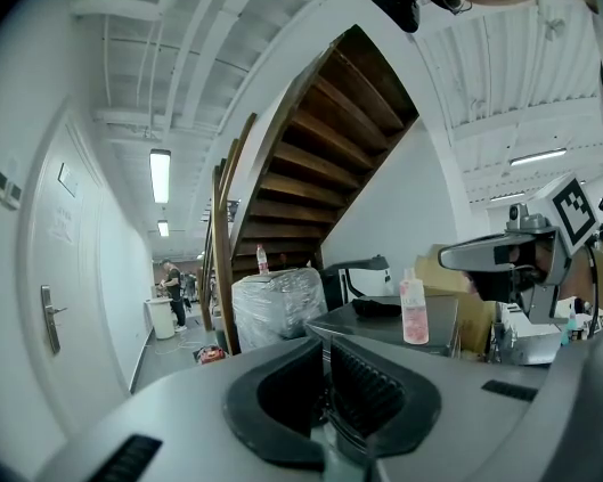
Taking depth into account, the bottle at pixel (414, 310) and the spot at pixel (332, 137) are 1.4 m apart.
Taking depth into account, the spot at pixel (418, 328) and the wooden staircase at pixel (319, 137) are 1.4 m apart.
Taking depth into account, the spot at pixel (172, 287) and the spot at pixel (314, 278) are 3.5 m apart.
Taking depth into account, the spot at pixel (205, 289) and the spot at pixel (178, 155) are 2.1 m apart.
